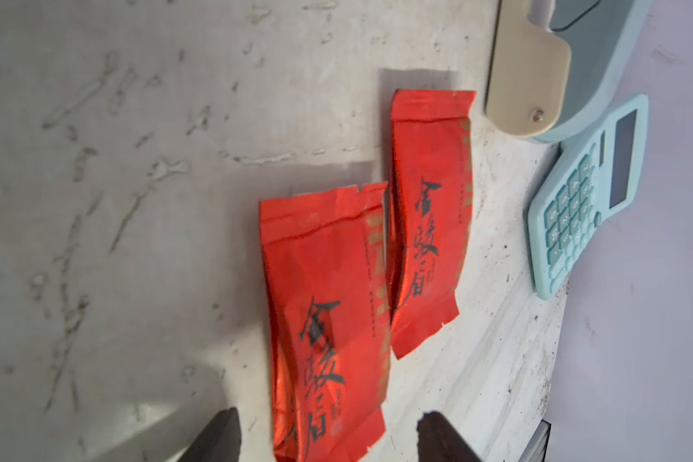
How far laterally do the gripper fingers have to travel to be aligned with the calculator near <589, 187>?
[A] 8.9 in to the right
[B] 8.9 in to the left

A

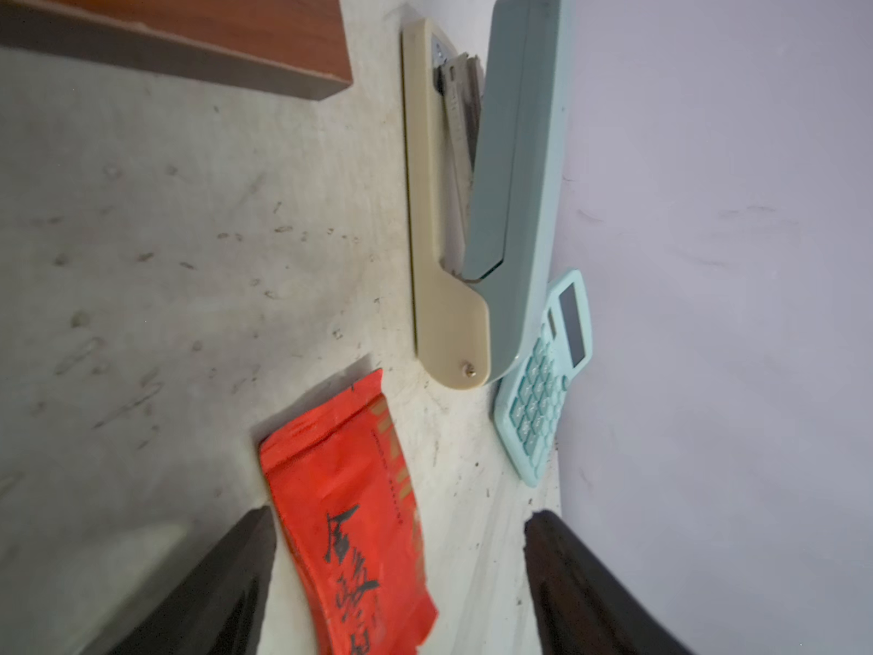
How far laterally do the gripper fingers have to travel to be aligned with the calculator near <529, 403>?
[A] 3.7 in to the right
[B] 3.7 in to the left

A

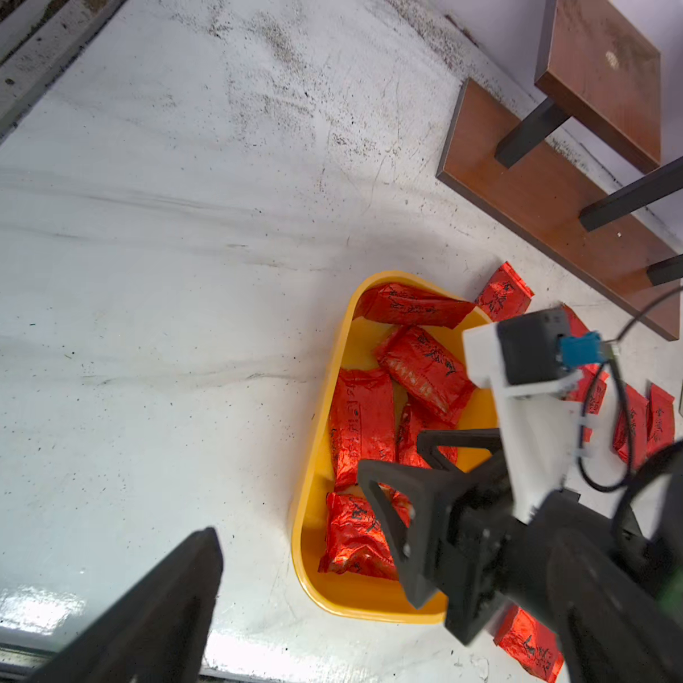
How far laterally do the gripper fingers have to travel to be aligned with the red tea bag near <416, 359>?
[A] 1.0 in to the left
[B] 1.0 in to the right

B

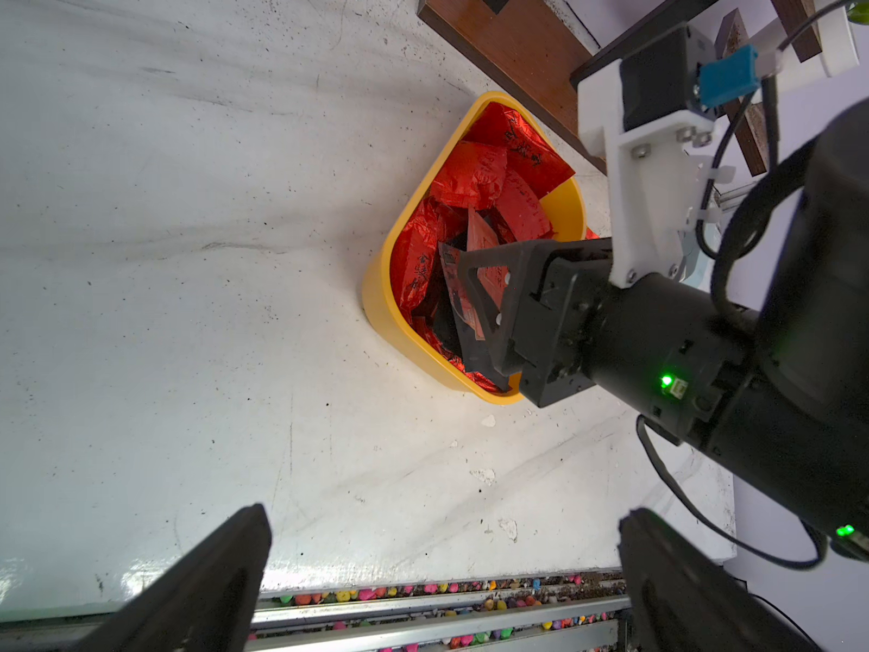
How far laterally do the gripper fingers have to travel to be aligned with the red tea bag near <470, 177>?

0.7 in to the right

